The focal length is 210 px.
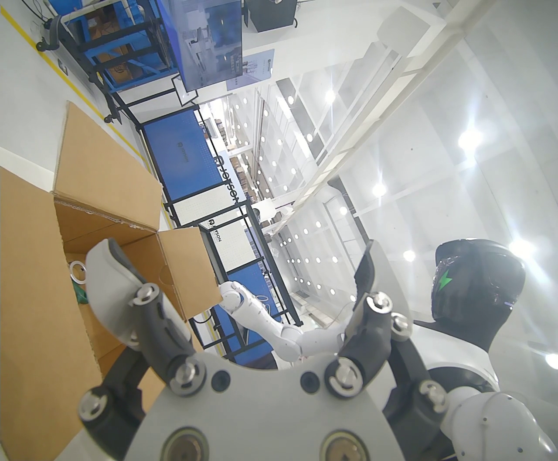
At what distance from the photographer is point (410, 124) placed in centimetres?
418.1

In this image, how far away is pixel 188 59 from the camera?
224.3cm

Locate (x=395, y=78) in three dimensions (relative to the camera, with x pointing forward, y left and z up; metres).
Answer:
(3.932, -2.553, 3.080)

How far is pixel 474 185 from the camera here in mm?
3707

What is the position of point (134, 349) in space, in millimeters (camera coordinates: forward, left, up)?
(81, 53, -46)

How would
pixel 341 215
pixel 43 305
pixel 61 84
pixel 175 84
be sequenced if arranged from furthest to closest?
1. pixel 341 215
2. pixel 175 84
3. pixel 61 84
4. pixel 43 305

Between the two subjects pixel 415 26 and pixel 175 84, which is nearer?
pixel 175 84

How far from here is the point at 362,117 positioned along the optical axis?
13.860ft

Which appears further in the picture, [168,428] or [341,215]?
[341,215]

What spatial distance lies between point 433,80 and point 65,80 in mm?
5810

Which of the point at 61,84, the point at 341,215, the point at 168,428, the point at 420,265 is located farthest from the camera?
the point at 341,215

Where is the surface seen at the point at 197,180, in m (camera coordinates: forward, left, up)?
(3.418, 1.142, 0.872)

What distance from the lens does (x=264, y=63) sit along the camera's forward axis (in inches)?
131.32

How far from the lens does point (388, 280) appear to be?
0.311 feet

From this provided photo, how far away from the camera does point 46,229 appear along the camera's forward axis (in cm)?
18.0

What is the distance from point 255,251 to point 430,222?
143.81 inches

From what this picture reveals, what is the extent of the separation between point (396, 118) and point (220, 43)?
3996mm

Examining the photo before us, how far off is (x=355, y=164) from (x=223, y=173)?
379.6 centimetres

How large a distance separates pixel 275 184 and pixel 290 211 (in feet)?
3.263

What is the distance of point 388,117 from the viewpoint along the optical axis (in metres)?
4.396

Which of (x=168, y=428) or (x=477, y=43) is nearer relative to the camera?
(x=168, y=428)

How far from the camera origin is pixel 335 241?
6286 mm

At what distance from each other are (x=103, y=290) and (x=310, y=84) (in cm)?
572.6
